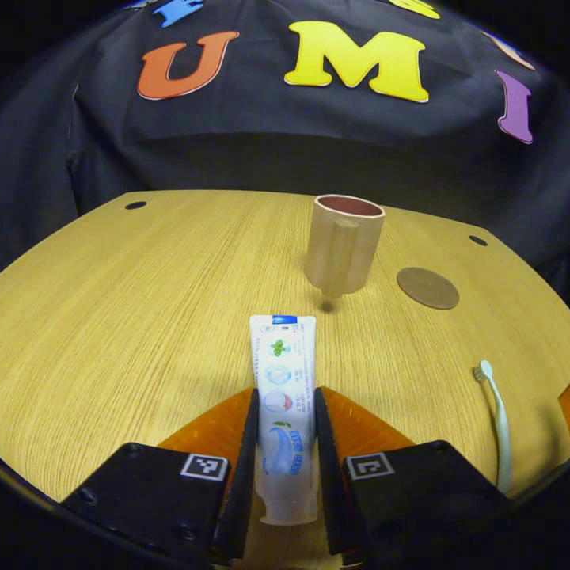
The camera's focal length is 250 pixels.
Compared with the cup, does the toothpaste need the focus ring turned more toward minimum focus?
=> yes
Splitting the photo down the middle, which half would be wrong to throw away if the round coaster at (423, 283) is needed, left or right?
=> right
